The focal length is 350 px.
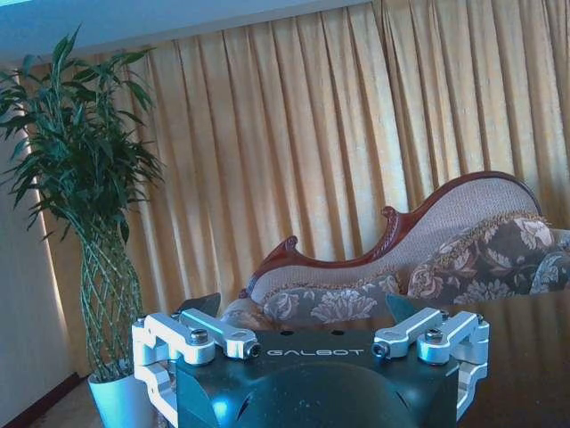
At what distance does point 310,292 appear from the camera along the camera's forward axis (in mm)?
1734

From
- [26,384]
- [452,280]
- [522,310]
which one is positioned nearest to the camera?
[522,310]

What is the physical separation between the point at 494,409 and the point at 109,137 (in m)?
1.985

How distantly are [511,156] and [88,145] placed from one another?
8.762 ft

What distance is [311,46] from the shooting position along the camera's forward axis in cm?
243.8

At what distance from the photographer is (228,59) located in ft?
8.104

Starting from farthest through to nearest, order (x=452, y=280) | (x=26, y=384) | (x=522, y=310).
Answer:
(x=26, y=384) > (x=452, y=280) > (x=522, y=310)

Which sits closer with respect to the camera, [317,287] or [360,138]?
[317,287]

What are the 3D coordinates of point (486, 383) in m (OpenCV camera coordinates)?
(0.279, 0.231, 0.484)

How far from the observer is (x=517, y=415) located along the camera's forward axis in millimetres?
419

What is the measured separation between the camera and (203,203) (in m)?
2.541

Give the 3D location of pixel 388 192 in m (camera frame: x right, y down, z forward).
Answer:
(0.713, -0.180, 2.446)

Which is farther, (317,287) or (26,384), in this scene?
(26,384)

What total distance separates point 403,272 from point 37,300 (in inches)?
95.37

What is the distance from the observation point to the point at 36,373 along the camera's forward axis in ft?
7.546

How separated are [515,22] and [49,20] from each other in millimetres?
2927

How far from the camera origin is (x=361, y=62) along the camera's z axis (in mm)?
2424

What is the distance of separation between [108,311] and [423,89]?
247.5 cm

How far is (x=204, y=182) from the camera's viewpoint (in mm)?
2531

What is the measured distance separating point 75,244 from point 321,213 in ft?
5.897

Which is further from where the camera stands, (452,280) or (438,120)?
(438,120)

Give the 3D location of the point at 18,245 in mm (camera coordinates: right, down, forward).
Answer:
(-1787, 184, 2312)

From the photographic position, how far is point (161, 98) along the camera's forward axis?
2.507 metres
